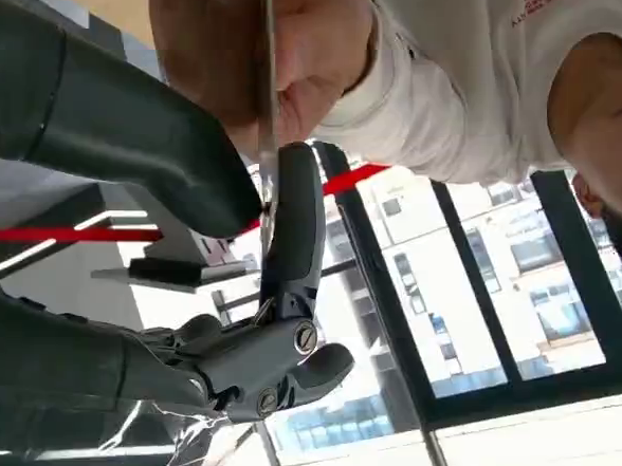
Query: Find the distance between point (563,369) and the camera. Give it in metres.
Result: 3.20 m.
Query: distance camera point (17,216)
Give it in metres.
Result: 3.36 m.
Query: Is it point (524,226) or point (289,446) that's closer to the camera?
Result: Point (524,226).
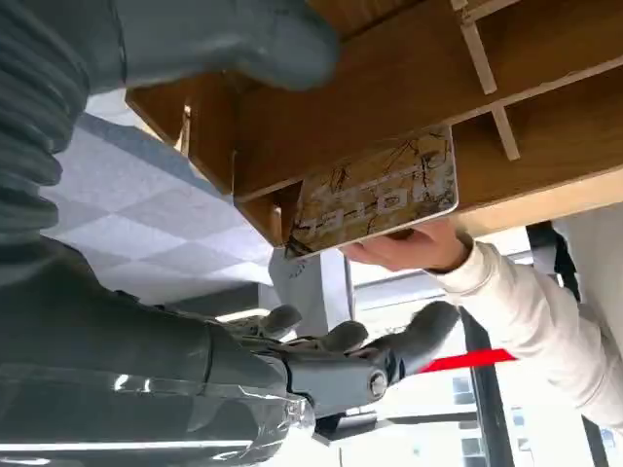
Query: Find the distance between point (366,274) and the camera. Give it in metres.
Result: 3.49 m.
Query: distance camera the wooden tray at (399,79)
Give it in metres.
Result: 0.14 m.
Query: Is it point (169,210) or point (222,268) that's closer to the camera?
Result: Point (169,210).
